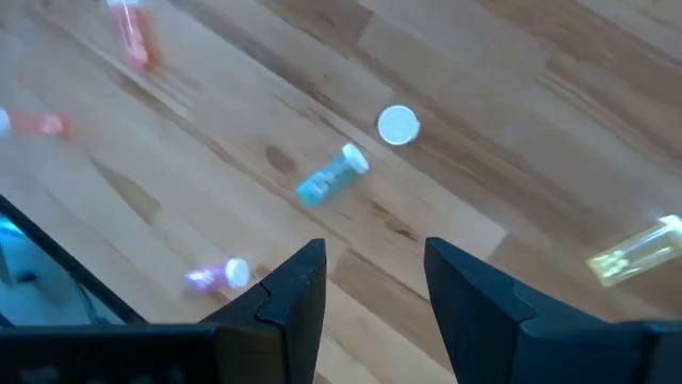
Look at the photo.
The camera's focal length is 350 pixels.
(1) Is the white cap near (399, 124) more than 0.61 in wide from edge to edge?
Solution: Yep.
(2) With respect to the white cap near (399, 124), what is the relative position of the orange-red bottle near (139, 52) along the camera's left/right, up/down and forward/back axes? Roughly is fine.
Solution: 10 in to the left; 4 in up; 4 in forward.
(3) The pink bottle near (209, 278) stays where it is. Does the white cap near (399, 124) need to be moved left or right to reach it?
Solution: Left.
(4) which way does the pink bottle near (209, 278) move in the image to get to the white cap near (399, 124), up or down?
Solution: Up.
